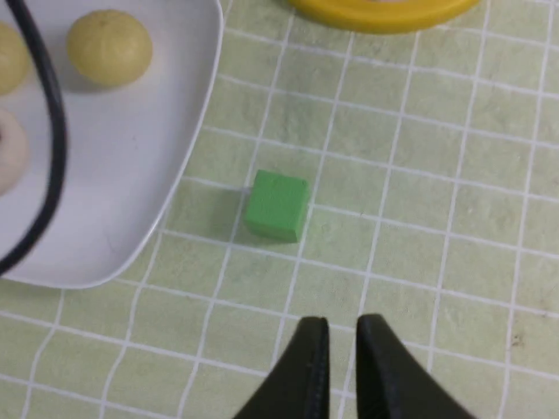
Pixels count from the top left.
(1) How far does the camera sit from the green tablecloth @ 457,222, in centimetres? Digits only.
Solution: 35.4
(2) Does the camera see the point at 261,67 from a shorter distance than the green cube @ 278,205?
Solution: No
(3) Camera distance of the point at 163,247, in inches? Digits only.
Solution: 14.4
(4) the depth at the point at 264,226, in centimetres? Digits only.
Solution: 33.4
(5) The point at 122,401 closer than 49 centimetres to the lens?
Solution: Yes
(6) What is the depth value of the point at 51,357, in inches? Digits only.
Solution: 13.7
